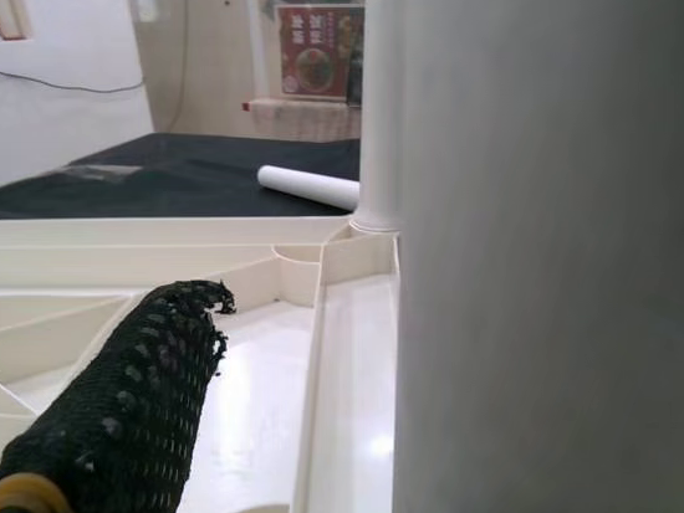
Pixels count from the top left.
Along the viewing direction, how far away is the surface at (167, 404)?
0.071 m
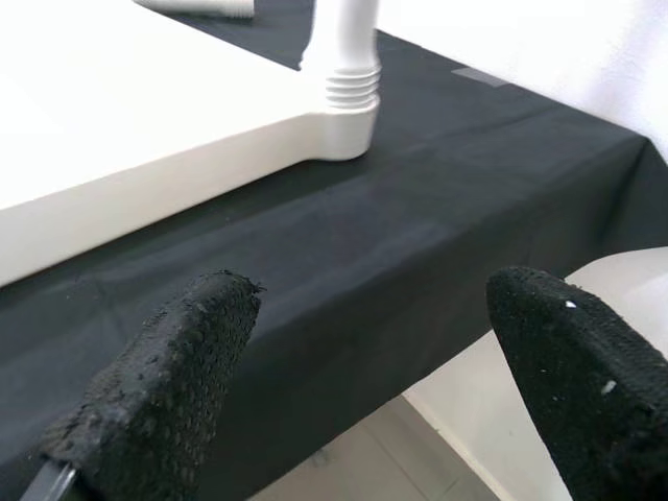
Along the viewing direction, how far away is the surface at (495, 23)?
0.454 m
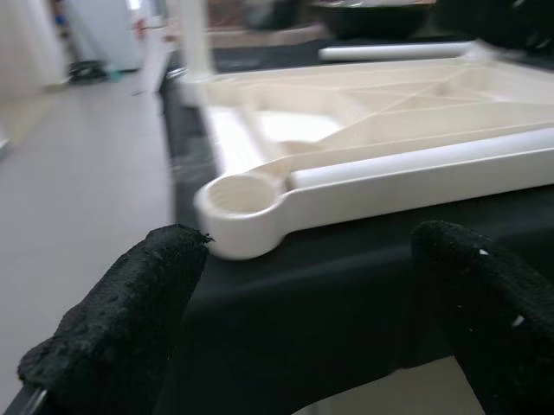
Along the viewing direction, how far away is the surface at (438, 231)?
0.088 m
